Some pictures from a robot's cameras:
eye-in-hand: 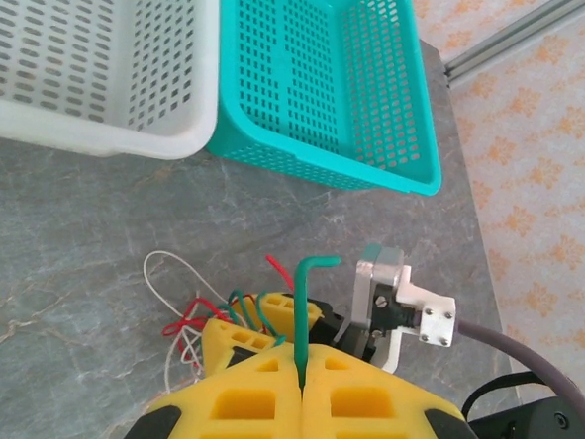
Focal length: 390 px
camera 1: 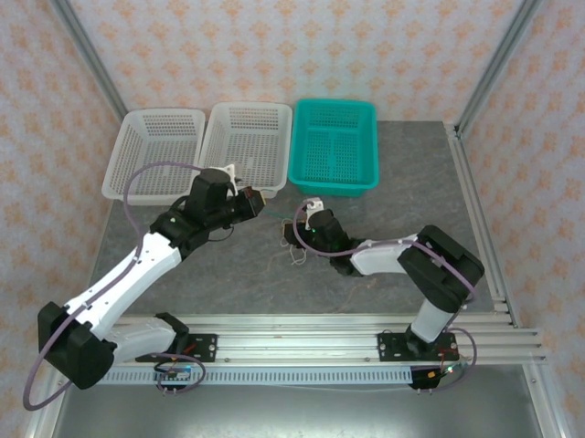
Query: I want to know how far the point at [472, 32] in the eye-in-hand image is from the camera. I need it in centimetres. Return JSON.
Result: {"result_cm": 72}
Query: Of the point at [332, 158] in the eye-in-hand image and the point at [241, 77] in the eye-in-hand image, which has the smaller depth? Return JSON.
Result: {"result": "point at [332, 158] in the eye-in-hand image"}
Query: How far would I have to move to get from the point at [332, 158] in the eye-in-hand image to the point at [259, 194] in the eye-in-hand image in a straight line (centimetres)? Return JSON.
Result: {"result_cm": 11}
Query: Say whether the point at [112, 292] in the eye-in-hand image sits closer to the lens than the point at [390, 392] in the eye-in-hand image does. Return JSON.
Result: {"result": false}
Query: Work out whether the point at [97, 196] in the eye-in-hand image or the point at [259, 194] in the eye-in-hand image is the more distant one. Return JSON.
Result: {"result": "point at [259, 194] in the eye-in-hand image"}
